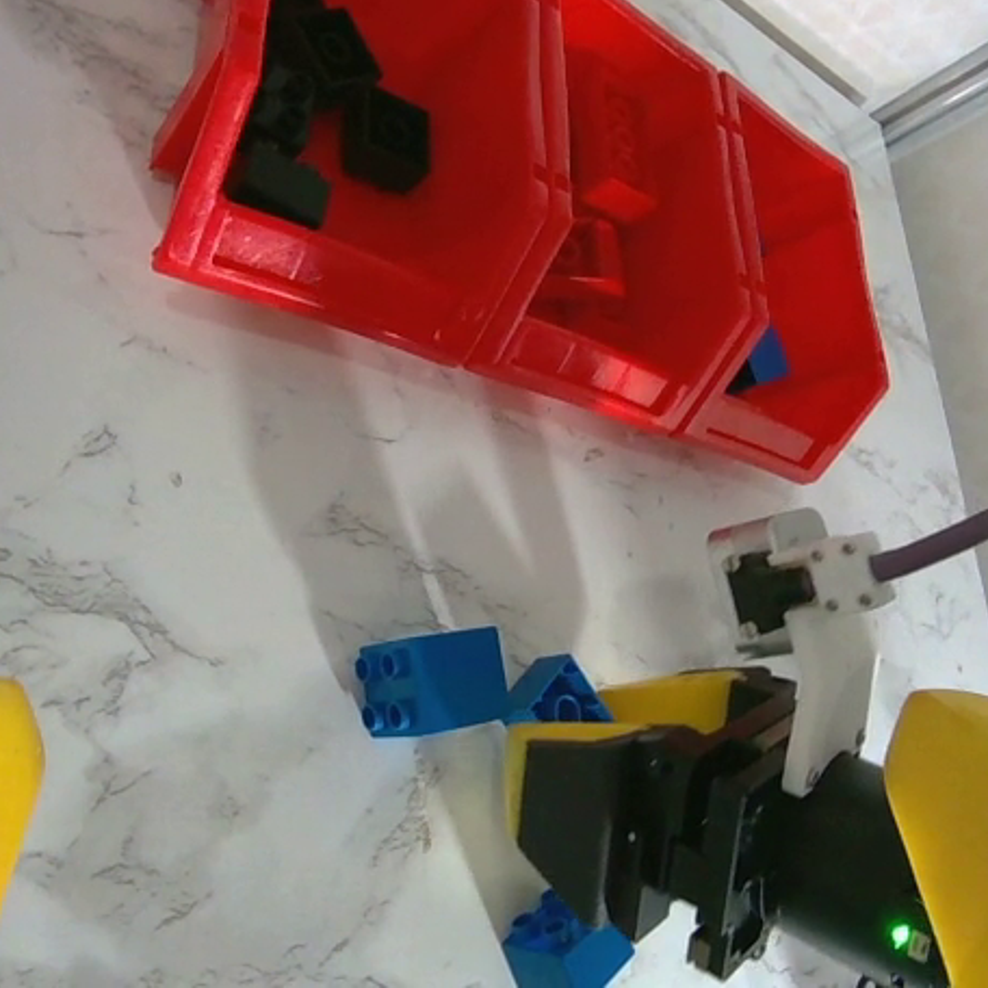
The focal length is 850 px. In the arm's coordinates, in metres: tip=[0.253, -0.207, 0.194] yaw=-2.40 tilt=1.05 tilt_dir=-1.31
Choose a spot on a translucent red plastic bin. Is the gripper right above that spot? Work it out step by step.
Translucent red plastic bin: at (713, 230)
Going straight down, the gripper lands at: (42, 755)
Error right in the image ~ 0.229 m
Error up in the image ~ 0.232 m
Image right, in the arm's axes = (cos(yaw), sin(yaw)) = (cos(-2.40), sin(-2.40)) = (-0.737, -0.675)
Image up, in the arm's axes = (-sin(yaw), cos(yaw)) = (0.675, -0.737)
Move = error right * image right + error up * image up = 0.229 * (-0.737, -0.675) + 0.232 * (0.675, -0.737) = (-0.012, -0.326) m
New position = tip + move = (0.253, -0.207) + (-0.012, -0.326) = (0.241, -0.533) m
Distance to move = sqrt((-0.012)**2 + (-0.326)**2) = 0.326 m
Lined up (within 0.02 m)? 0.326 >= 0.02, so no
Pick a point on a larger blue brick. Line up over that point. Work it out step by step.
Larger blue brick: at (430, 683)
Going straight down, the gripper lands at: (42, 755)
Error right in the image ~ 0.107 m
Error up in the image ~ 0.025 m
Image right, in the arm's axes = (cos(yaw), sin(yaw)) = (cos(-2.40), sin(-2.40)) = (-0.737, -0.675)
Image up, in the arm's axes = (-sin(yaw), cos(yaw)) = (0.675, -0.737)
Move = error right * image right + error up * image up = 0.107 * (-0.737, -0.675) + 0.025 * (0.675, -0.737) = (-0.062, -0.091) m
New position = tip + move = (0.253, -0.207) + (-0.062, -0.091) = (0.191, -0.298) m
Distance to move = sqrt((-0.062)**2 + (-0.091)**2) = 0.110 m
Lined up to begin with (within 0.02 m)? 0.110 >= 0.02, so no
